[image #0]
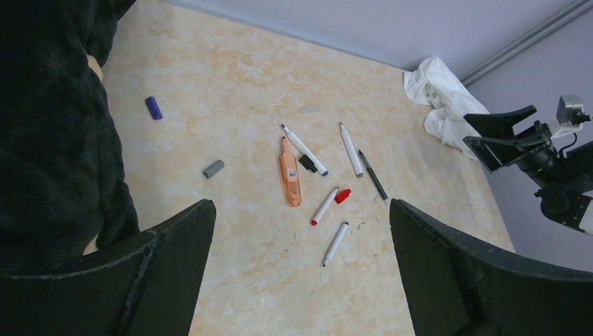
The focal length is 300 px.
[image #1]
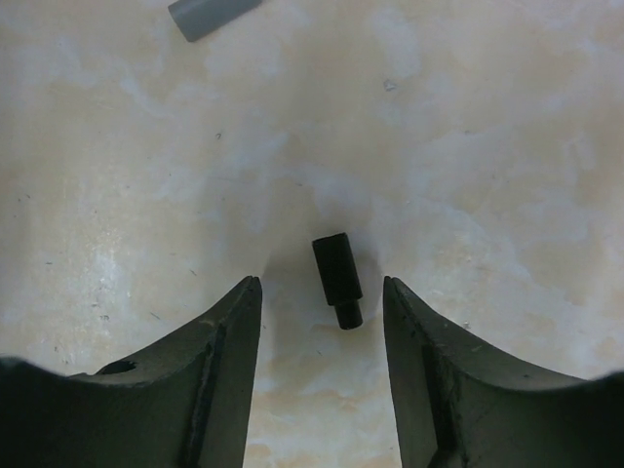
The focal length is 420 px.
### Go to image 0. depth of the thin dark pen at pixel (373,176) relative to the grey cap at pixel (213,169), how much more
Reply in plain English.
The difference in camera distance, the thin dark pen at pixel (373,176) minus the grey cap at pixel (213,169), is 154 mm.

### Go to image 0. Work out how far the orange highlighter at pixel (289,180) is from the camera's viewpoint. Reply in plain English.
The orange highlighter at pixel (289,180) is at a depth of 461 mm.

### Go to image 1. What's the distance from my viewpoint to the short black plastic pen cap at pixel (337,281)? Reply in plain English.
The short black plastic pen cap at pixel (337,281) has a depth from the camera of 149 mm.

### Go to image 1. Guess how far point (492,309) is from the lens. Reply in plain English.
In camera coordinates, point (492,309) has a depth of 160 mm.

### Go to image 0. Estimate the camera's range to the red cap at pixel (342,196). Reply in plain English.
The red cap at pixel (342,196) sits 504 mm from the camera.

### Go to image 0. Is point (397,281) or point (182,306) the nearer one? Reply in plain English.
Between point (397,281) and point (182,306), the one more in the foreground is point (182,306).

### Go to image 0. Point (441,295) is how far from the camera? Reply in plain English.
The depth at point (441,295) is 93 mm.

